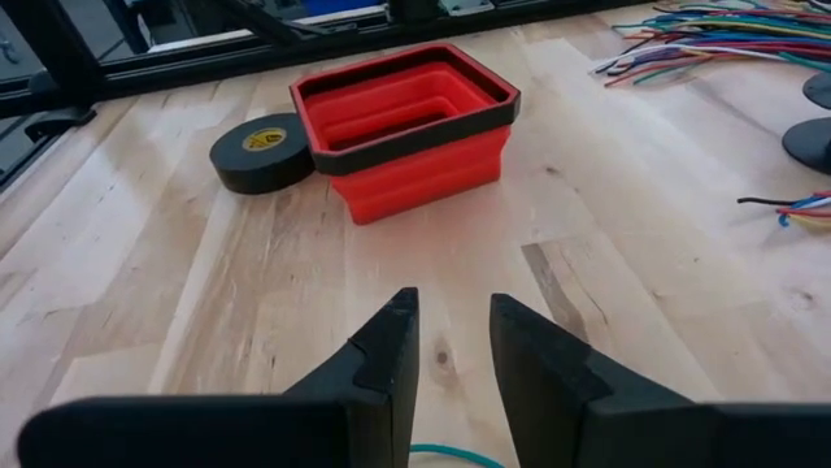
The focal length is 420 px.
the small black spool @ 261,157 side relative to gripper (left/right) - Left.
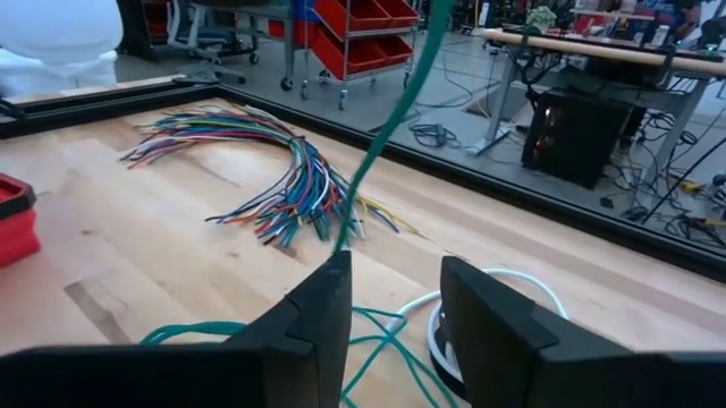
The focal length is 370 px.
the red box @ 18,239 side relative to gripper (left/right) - Left.
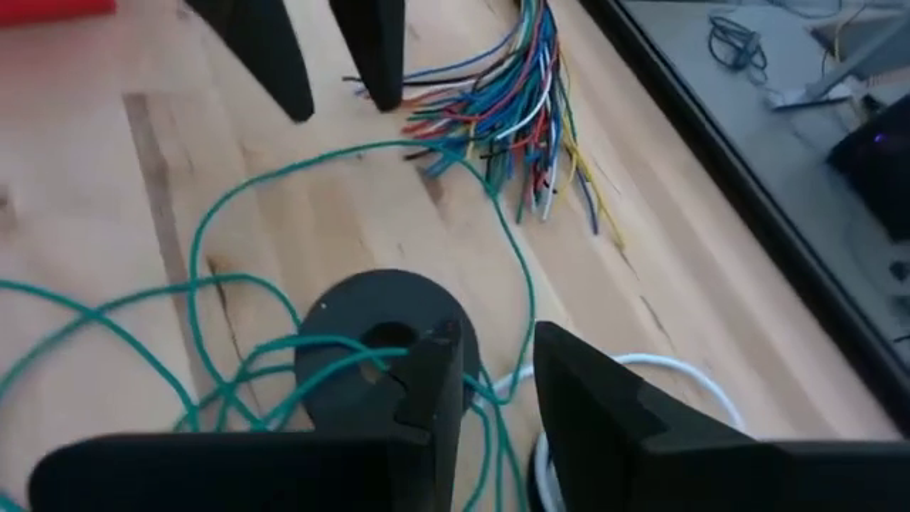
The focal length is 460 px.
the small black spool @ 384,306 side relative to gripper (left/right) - Left.
